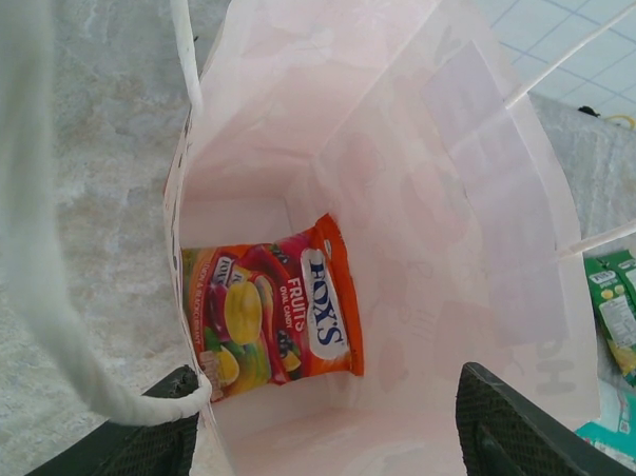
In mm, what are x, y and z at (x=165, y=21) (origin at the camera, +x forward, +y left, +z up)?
(437, 161, 228)

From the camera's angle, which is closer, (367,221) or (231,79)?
(231,79)

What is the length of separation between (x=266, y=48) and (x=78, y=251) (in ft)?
0.804

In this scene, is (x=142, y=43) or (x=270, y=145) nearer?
(x=270, y=145)

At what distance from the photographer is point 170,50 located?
429mm

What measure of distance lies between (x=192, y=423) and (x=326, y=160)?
0.265 meters

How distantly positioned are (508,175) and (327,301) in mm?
178

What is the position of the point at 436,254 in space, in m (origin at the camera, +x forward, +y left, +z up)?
(0.257, -0.074, -0.010)

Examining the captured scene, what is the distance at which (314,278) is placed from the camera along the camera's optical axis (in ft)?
1.105

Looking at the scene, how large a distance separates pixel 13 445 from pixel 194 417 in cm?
29.1

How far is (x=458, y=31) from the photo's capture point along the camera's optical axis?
0.672 feet

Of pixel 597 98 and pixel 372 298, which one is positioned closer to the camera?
pixel 372 298

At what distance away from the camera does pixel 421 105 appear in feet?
0.778

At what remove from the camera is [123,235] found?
1.172 ft

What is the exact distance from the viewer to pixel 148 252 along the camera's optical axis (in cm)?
36.0

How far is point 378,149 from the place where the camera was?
27.8 centimetres

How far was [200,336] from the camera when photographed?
0.298 meters

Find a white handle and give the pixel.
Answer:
(34, 253)
